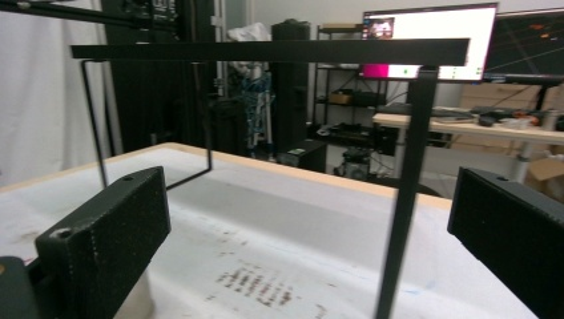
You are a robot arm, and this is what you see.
* **pixel (546,51)–the cylinder at (136,303) distance:** 175 centimeters
* **the cylinder at (136,303) depth value:** 21 centimeters
* **pixel (39,218) → pixel (200,140) length:** 117 centimeters
* **pixel (200,140) depth estimate:** 153 centimeters
* **which nearer pixel (51,162) vs pixel (113,149):** Pixel (51,162)
* **camera depth of pixel (278,25):** 241 centimeters
* **sensor-to-pixel (546,51) distance:** 126 centimeters
